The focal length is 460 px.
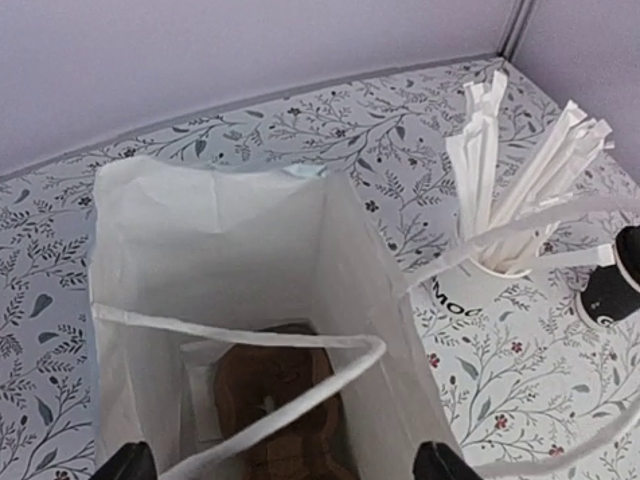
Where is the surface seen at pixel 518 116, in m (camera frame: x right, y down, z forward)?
(0.341, -0.209, 0.717)

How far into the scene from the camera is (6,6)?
368 mm

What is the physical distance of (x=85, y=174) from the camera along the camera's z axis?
0.522 m

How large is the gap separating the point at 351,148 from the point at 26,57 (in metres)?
0.431

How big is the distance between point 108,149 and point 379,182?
35.7cm

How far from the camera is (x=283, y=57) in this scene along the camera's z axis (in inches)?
24.97

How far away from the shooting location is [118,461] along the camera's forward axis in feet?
0.254

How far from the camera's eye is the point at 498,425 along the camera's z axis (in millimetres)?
407

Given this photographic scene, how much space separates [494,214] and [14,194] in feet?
1.825

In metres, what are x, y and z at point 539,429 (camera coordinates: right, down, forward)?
(0.228, 0.193, 0.408)

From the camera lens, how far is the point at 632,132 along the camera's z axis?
69.3cm

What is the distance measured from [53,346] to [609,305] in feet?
1.936

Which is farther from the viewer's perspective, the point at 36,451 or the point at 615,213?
the point at 615,213

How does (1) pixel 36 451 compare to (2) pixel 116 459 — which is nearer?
(2) pixel 116 459

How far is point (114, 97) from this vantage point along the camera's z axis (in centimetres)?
54.0

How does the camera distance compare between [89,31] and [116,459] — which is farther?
[89,31]

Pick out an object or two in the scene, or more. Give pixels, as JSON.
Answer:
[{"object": "bag", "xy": [210, 235]}, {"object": "brown tray", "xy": [285, 457]}]

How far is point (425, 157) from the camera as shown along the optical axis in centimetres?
61.5
